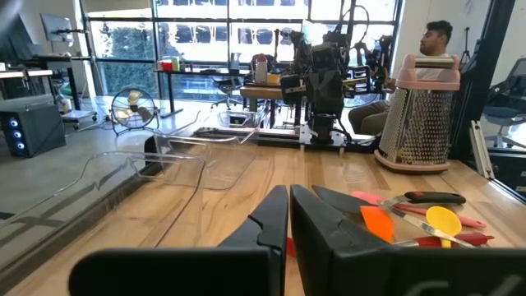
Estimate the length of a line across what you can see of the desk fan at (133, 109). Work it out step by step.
True span ≈ 66.9 cm
Edge pixels: (110, 113), (156, 107)
Span in pixels = √((156 − 110)² + (113 − 107)²) = 46 px
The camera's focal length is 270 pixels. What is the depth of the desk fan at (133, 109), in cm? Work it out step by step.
Depth = focal length × true span ÷ span in pixels = 270 × 66.9 ÷ 46 = 392.7 cm
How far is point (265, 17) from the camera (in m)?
4.026
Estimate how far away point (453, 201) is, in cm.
47.5
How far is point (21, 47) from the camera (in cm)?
364.0
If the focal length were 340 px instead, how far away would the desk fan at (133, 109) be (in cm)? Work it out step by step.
Depth = focal length × true span ÷ span in pixels = 340 × 66.9 ÷ 46 = 494.5 cm
